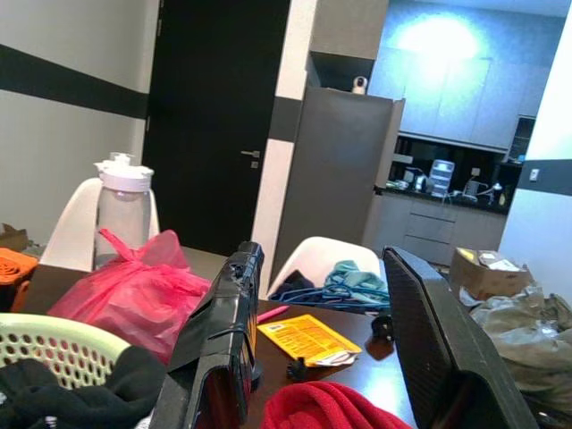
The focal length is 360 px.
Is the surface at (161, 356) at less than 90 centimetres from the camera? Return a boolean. True
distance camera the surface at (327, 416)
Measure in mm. Its depth is about 247 millimetres.
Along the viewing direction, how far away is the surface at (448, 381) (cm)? Somewhere near 6.6 centimetres.
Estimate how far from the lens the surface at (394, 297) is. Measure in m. About 0.095 metres from the camera.
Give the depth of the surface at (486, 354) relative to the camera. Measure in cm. It's 6.7 centimetres away.
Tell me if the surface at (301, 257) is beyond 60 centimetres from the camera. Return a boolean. True
